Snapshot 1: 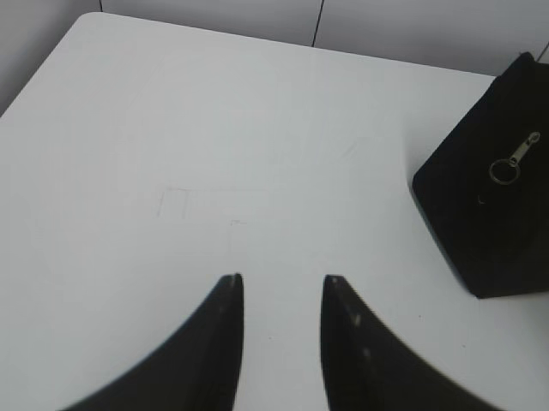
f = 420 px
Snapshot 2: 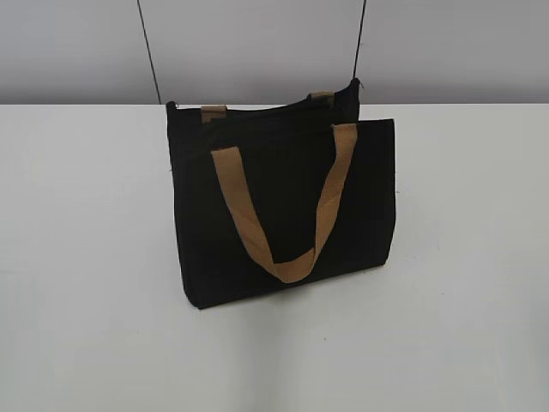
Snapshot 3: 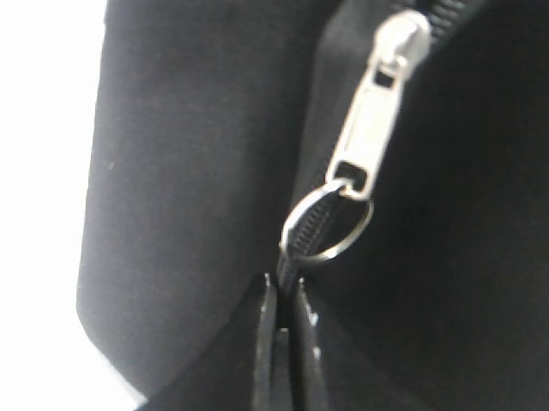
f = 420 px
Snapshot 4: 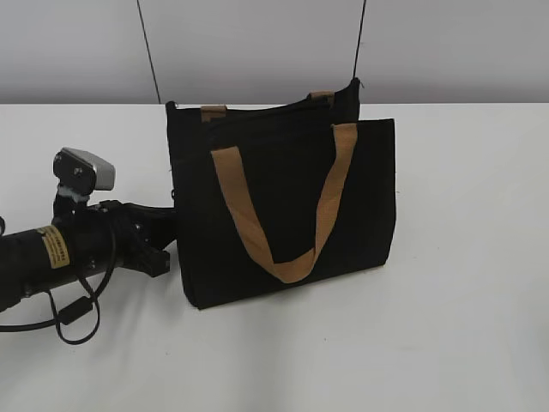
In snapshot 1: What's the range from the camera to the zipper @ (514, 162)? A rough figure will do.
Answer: The camera's distance to the zipper @ (514, 162) comes out to 355 mm.
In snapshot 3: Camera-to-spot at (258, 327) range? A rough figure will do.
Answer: The estimated depth of the spot at (258, 327) from the camera is 88 mm.
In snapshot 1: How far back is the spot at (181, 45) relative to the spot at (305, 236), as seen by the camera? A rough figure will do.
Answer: The extra depth of the spot at (181, 45) over the spot at (305, 236) is 239 mm.
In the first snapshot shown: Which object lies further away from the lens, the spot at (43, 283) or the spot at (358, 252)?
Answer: From the camera's viewpoint, the farther of the spot at (43, 283) and the spot at (358, 252) is the spot at (358, 252).
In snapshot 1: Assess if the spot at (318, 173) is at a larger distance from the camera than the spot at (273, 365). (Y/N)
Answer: Y
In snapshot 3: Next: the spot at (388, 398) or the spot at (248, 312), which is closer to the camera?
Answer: Between the spot at (388, 398) and the spot at (248, 312), the one closer to the camera is the spot at (388, 398).
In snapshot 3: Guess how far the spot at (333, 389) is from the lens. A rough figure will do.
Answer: The spot at (333, 389) has a depth from the camera of 67 mm.
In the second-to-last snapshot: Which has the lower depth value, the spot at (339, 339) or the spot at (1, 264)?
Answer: Of the two, the spot at (339, 339) and the spot at (1, 264), the one nearest the camera is the spot at (339, 339).
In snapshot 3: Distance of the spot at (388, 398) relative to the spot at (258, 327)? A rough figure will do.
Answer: Taking depth into account, the spot at (258, 327) and the spot at (388, 398) are 31 mm apart.
